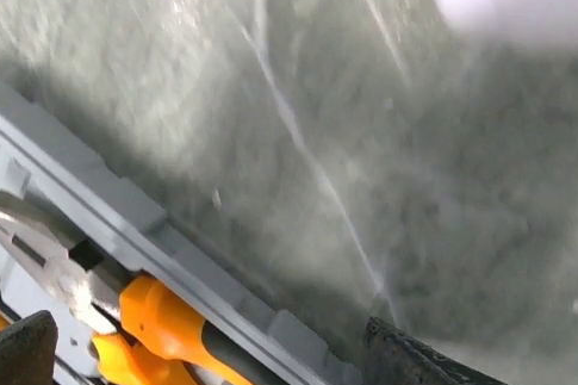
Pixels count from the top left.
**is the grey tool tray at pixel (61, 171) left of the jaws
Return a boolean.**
true

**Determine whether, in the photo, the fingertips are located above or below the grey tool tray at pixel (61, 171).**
below

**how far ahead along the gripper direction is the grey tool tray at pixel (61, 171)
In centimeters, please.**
3.2

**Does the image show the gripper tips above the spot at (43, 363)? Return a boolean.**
true

